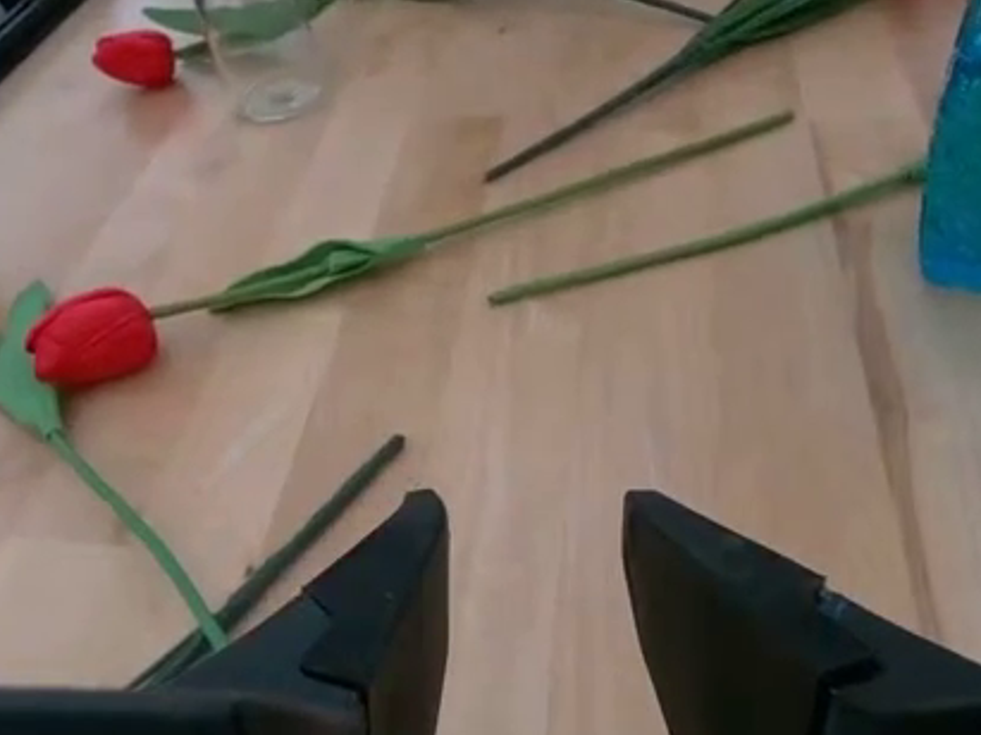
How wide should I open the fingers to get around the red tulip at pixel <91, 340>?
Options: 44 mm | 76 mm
44 mm
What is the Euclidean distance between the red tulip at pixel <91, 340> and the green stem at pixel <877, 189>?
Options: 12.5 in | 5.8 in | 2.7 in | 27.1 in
12.5 in
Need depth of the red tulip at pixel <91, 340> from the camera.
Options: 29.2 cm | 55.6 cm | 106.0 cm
29.2 cm
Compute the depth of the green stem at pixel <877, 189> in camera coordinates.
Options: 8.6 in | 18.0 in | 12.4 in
12.4 in
